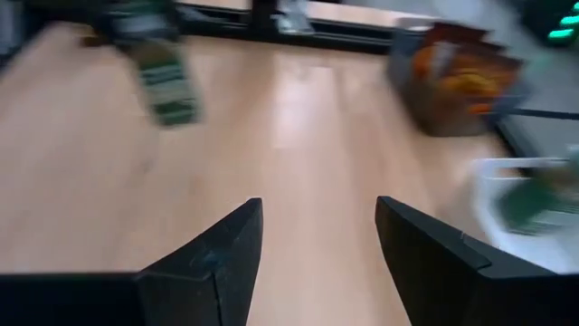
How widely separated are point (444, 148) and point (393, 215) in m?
0.372

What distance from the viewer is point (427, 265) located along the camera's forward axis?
7.2cm

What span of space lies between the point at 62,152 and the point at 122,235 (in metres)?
0.138

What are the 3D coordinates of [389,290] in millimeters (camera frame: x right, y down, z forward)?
(97, 124, 278)

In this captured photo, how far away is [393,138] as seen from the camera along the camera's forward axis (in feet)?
1.347

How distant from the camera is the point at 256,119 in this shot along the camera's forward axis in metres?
0.401

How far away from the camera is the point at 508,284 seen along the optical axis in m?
0.049

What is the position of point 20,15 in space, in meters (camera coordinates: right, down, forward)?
(-0.404, -0.219, 0.436)

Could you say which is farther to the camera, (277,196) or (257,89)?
(257,89)

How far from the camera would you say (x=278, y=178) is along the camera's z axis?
1.128 ft

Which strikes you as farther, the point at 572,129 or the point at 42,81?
the point at 572,129

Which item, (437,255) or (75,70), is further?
(75,70)

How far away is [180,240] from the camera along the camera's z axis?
0.284 meters

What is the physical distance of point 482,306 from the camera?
0.054 m

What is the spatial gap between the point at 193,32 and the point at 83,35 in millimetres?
175

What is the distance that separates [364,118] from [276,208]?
0.667ft

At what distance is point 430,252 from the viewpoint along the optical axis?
71 millimetres

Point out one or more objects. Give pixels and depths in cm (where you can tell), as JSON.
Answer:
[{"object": "white tray", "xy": [490, 206]}, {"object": "dark tray", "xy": [457, 77], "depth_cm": 36.4}, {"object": "green-labelled spice jar", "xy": [167, 81], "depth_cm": 25.1}, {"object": "dark frame rail", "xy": [316, 33], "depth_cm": 53.4}, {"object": "bench", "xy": [298, 136], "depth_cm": 39.1}]
